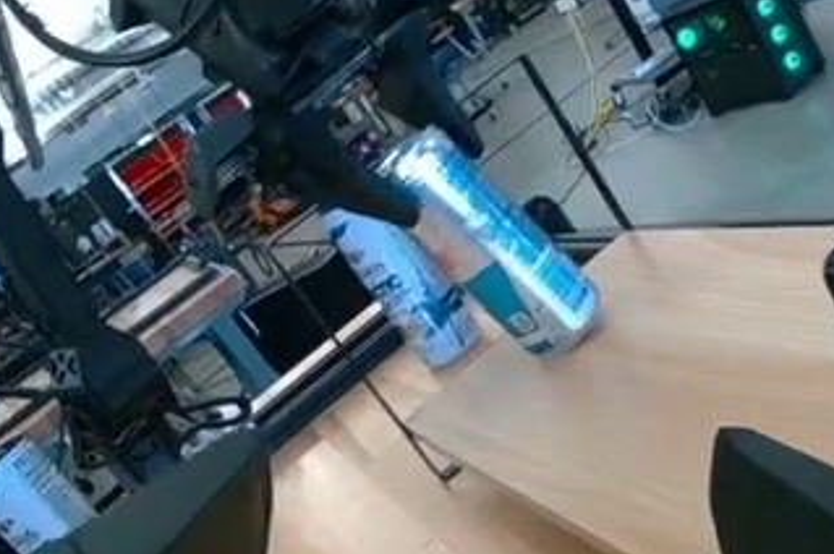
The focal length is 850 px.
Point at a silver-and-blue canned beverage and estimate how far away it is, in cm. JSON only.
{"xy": [474, 231], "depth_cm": 44.3}
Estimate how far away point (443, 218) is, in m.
0.44
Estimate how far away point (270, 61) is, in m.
0.41
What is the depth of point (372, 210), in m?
0.42
